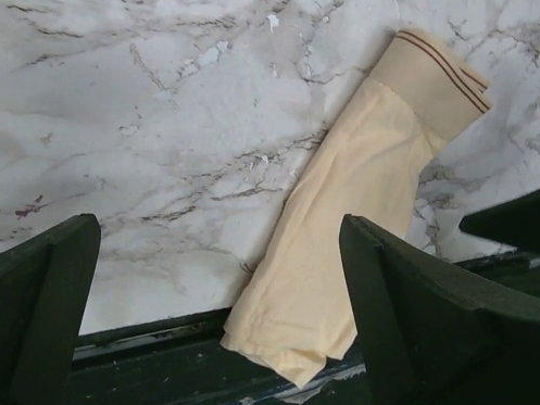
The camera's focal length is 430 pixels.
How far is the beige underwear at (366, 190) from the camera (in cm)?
27.1
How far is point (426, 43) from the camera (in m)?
0.249
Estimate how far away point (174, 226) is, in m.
0.236
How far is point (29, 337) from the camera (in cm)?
9.9
